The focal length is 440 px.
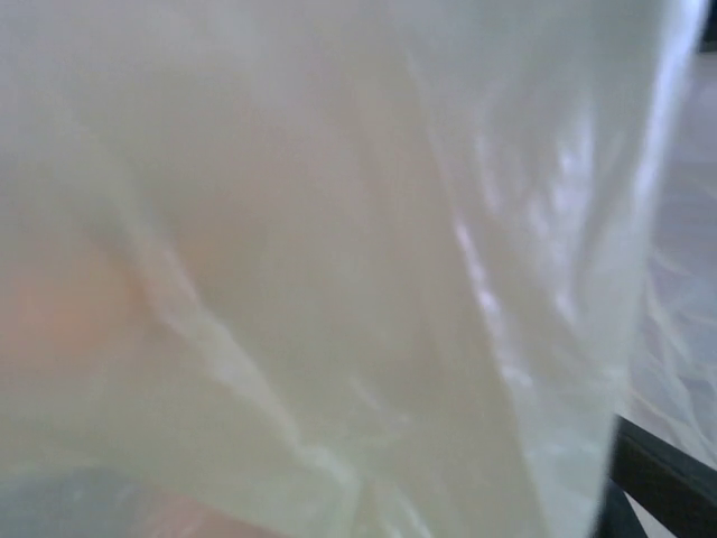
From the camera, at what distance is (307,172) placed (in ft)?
0.995

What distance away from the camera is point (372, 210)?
0.321m

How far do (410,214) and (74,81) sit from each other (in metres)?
0.239

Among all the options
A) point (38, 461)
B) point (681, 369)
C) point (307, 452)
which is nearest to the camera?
point (38, 461)

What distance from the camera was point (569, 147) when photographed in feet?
1.355

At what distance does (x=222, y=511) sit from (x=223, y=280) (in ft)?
0.387

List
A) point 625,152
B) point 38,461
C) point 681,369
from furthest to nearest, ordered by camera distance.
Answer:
point 625,152
point 681,369
point 38,461

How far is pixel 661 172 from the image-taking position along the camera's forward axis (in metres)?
0.422

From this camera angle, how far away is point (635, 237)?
15.67 inches

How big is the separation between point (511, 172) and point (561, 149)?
68 mm

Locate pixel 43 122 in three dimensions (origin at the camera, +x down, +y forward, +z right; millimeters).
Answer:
(-83, 250, -180)

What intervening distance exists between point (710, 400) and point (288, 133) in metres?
0.377

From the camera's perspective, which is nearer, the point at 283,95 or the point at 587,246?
the point at 283,95

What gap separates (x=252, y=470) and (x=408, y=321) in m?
0.141

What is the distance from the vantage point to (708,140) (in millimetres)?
429

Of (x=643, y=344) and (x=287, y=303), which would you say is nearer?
(x=287, y=303)

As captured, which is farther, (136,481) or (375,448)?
(375,448)

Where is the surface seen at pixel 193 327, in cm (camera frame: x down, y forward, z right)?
(3.3, 23.3, -8.6)

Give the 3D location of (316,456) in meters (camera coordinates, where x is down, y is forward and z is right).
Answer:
(0.104, 0.238, -0.020)

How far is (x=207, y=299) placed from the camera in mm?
244

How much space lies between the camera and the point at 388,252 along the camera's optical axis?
1.046 feet

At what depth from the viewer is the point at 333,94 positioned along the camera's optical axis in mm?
326

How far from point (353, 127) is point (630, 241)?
275 mm
